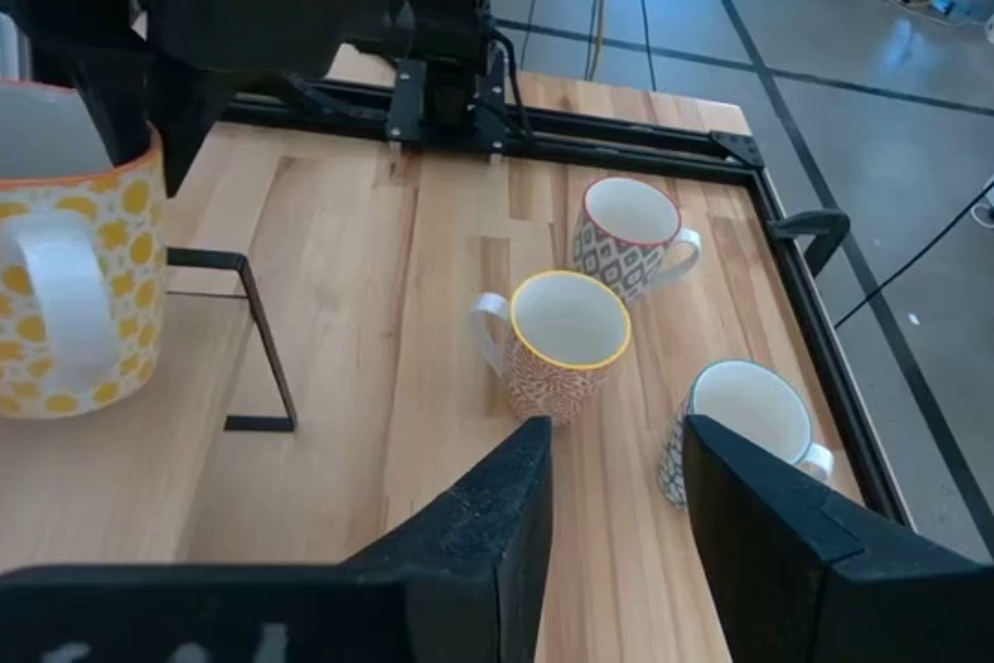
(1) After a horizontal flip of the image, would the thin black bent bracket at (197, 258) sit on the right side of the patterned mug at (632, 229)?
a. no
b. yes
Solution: b
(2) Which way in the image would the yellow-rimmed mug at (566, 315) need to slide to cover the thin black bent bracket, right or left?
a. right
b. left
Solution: b
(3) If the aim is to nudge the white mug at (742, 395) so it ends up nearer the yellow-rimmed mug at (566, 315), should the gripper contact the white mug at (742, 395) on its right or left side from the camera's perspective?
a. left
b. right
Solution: b
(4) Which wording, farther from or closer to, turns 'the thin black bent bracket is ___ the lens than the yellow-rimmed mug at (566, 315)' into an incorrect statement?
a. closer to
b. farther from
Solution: b
